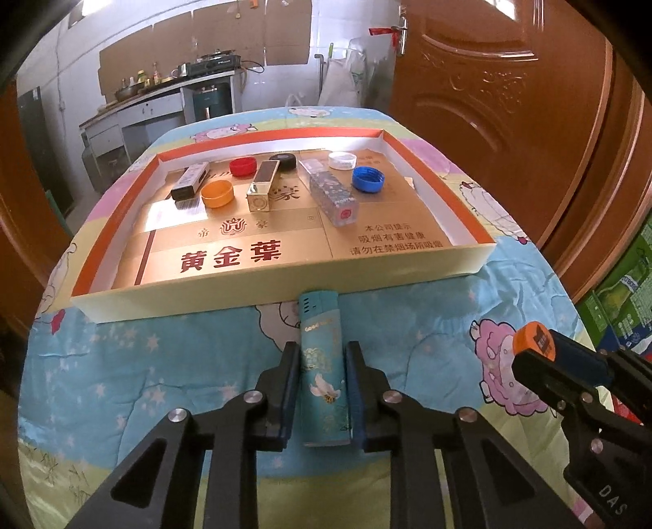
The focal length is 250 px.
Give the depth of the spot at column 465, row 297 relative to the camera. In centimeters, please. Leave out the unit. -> 15.2
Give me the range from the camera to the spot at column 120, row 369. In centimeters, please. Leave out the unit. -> 11.1
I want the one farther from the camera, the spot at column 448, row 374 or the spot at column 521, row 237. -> spot at column 521, row 237
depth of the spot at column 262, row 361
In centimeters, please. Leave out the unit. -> 12.5
